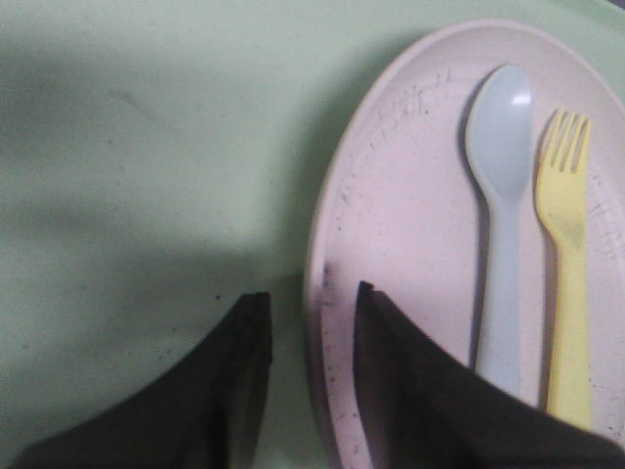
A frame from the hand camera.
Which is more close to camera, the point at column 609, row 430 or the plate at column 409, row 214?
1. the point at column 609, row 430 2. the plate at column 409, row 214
2. the plate at column 409, row 214
